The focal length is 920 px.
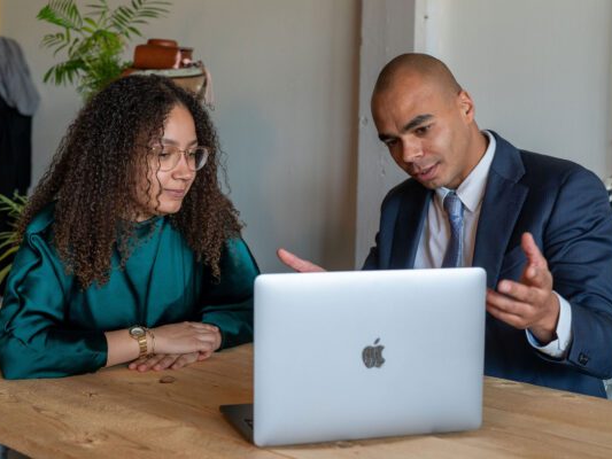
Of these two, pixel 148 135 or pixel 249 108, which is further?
pixel 249 108

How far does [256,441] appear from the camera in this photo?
1.36m

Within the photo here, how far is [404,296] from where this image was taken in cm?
136

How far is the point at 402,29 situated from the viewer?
3.10 m

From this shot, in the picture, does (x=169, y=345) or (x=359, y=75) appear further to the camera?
(x=359, y=75)

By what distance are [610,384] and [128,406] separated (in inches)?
49.5

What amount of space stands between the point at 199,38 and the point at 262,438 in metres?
2.85

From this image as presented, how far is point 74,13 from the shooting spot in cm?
383

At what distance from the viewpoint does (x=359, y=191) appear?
3304mm

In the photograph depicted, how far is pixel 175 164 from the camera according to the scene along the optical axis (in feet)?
6.91

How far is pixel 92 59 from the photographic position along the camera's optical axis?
3685 mm

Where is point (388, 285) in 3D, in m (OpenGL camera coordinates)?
(0.12, -0.08, -1.35)

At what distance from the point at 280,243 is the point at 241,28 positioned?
89 centimetres

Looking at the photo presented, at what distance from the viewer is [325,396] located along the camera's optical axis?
135 cm

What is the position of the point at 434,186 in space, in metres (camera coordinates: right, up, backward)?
(0.32, 0.11, -2.32)

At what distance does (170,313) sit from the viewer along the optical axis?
217cm

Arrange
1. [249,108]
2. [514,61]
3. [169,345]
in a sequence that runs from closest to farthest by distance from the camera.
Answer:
[169,345] → [514,61] → [249,108]

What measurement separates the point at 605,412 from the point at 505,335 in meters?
0.53

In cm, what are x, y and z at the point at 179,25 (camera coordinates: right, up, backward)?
(-55, 89, -402)

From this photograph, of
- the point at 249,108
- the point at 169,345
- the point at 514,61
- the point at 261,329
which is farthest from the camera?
the point at 249,108

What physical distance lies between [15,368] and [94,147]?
1.90 ft

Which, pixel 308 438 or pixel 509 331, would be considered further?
pixel 509 331

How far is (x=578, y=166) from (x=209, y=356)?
0.96 meters
